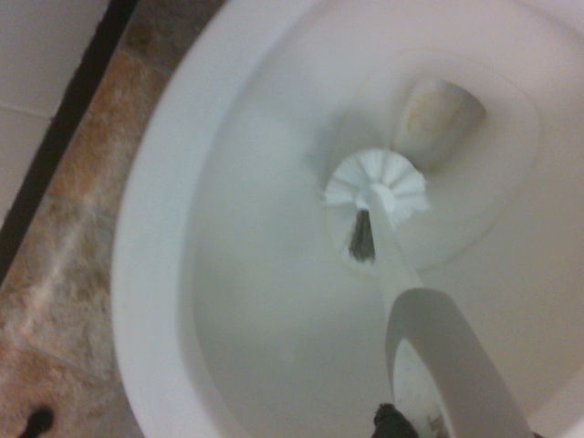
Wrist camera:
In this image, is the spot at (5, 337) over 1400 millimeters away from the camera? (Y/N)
N
